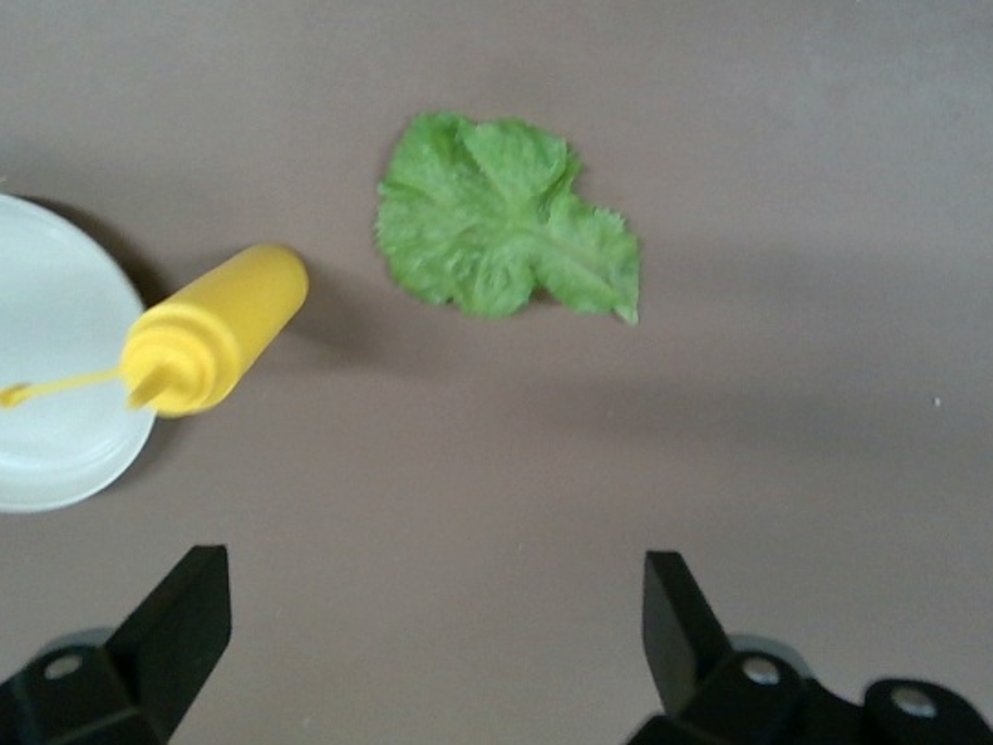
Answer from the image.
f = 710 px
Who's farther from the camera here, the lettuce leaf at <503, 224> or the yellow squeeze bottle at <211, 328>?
I think the lettuce leaf.
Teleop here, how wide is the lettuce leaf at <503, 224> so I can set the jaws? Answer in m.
It measures about 0.144 m.
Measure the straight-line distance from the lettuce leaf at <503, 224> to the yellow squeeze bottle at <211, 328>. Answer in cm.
They're about 17.3 cm apart.
